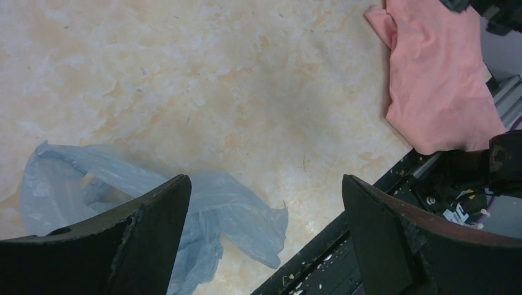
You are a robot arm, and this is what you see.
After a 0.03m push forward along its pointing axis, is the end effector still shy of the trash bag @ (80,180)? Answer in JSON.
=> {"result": false}
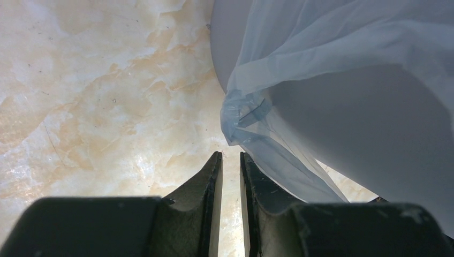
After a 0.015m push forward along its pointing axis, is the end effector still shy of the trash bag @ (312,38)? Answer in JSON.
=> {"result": true}
